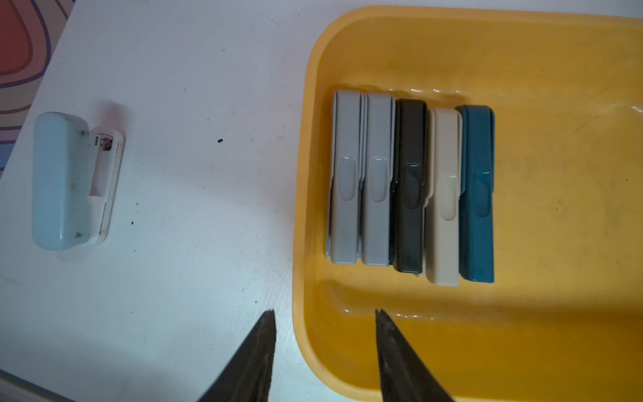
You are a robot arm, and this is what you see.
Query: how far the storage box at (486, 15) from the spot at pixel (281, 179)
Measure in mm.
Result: About 193 millimetres apart.
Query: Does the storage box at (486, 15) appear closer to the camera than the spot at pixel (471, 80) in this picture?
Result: Yes.
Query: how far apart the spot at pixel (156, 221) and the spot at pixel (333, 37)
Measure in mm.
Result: Close to 218 millimetres.
